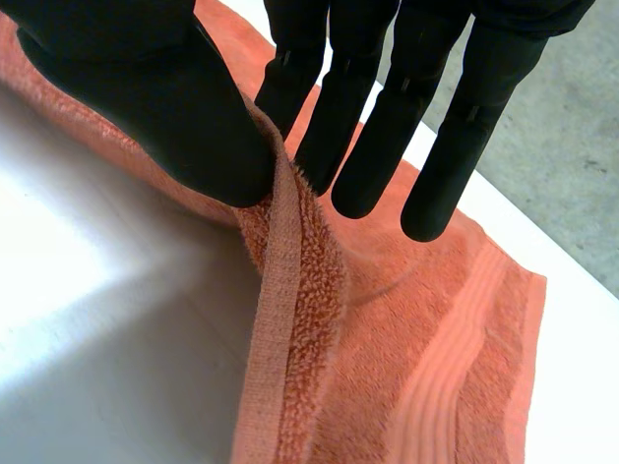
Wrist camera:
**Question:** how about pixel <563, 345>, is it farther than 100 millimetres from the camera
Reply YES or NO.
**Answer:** YES

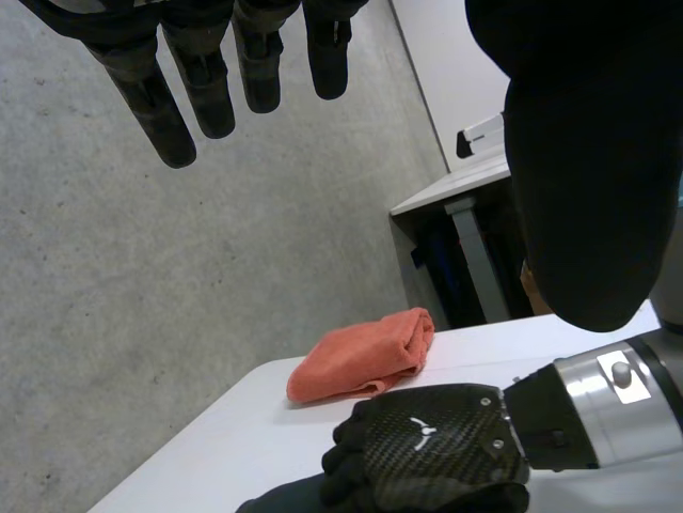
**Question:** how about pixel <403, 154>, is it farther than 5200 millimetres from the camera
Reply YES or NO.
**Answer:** NO

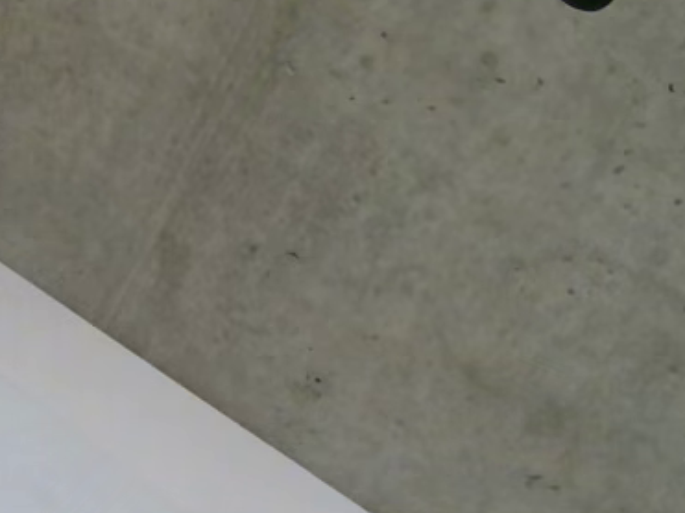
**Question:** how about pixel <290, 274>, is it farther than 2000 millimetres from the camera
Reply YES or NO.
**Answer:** NO

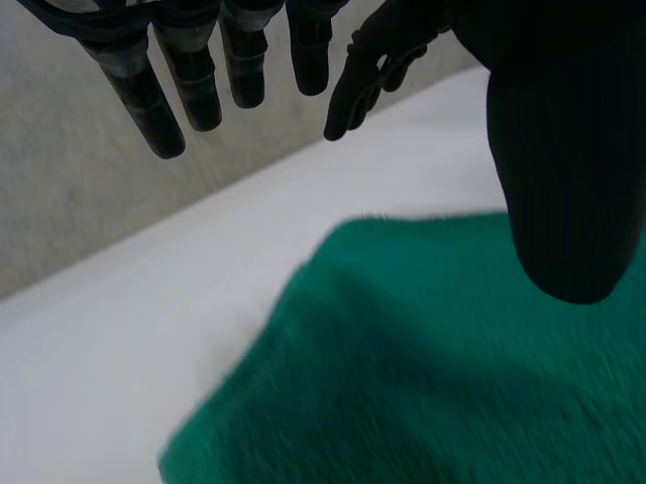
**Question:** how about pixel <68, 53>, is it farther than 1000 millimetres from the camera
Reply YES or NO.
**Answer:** NO

